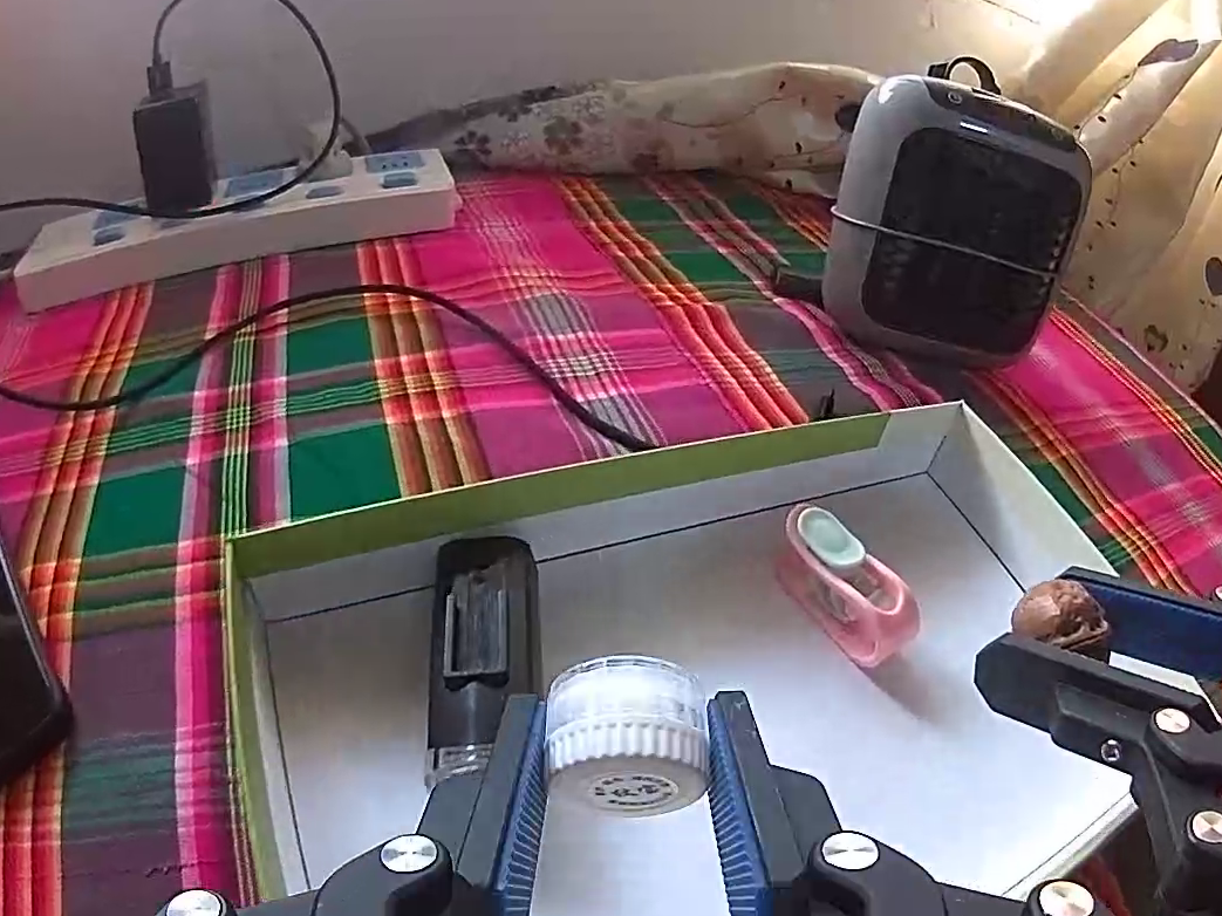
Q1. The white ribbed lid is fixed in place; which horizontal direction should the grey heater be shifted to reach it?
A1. left

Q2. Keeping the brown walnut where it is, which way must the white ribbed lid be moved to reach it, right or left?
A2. right

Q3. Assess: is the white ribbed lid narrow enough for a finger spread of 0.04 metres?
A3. yes

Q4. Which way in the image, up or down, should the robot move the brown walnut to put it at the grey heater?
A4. up

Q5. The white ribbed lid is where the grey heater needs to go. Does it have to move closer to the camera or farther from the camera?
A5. closer

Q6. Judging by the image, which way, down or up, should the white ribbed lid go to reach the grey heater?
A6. up

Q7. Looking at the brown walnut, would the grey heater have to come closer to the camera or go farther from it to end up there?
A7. closer

